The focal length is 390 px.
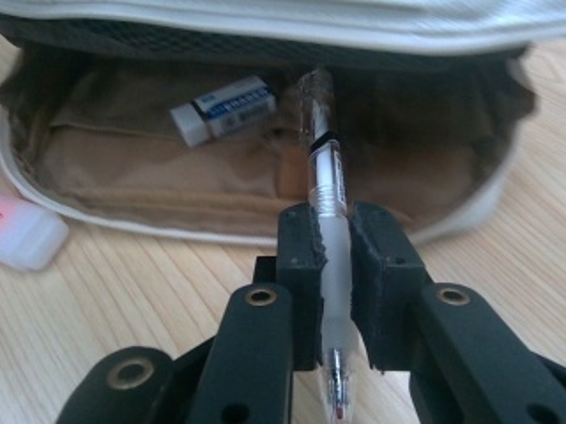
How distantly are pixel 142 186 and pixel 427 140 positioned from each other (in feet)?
0.42

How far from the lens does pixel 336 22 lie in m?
0.10

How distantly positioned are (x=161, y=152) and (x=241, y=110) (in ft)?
0.14

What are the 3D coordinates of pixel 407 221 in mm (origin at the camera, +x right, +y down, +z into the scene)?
(49, 4, 148)

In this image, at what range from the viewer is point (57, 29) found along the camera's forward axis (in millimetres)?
137

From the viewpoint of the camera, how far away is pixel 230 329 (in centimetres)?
6.2

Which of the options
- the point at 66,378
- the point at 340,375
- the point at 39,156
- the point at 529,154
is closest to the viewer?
the point at 340,375

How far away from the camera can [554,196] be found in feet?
0.48

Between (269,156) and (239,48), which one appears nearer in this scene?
(239,48)

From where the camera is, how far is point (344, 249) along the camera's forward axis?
0.09m

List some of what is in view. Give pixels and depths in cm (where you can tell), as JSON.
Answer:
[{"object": "clear pen", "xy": [324, 177]}, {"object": "white eraser", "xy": [220, 108], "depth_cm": 17.3}]

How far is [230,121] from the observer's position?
17.5 centimetres

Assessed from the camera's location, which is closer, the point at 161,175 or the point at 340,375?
the point at 340,375

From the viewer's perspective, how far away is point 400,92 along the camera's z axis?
17.3 cm

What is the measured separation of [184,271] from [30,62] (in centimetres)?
12.9

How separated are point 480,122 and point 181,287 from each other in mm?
143

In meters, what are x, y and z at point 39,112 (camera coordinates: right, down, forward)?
(-0.119, -0.049, 0.193)

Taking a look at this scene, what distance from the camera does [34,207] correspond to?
0.16 metres
